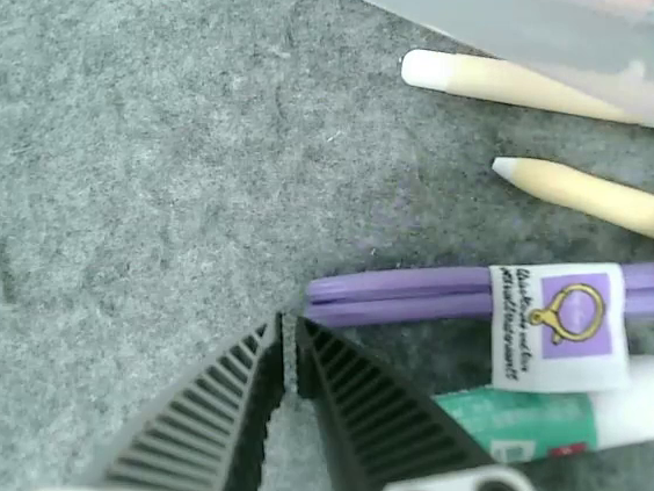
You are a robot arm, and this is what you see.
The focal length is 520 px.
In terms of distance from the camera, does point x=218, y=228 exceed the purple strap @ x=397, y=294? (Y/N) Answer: Y.
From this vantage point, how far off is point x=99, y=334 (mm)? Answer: 165 mm.
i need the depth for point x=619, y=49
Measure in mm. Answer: 168 mm.
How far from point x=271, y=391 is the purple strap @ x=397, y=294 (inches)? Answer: 1.9 in.
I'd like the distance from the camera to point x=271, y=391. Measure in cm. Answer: 11.6 cm.
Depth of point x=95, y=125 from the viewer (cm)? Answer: 18.4 cm.
